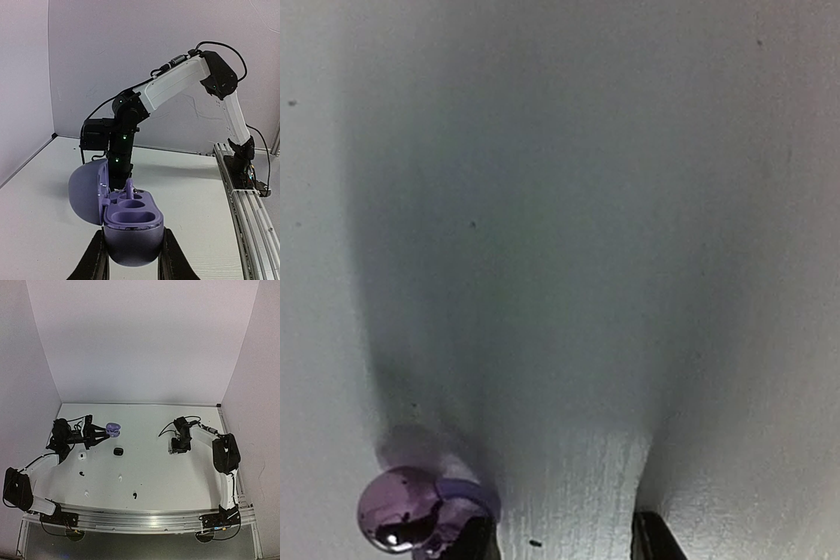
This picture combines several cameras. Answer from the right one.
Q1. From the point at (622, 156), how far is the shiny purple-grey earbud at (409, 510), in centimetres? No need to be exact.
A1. around 7 centimetres

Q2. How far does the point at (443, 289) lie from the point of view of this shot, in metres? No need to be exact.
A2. around 0.08 metres

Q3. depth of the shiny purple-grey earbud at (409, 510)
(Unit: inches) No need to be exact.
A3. around 3 inches

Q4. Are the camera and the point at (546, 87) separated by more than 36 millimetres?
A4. yes

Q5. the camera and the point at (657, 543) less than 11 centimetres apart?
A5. yes

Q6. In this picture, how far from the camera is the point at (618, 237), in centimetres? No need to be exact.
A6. around 7 centimetres

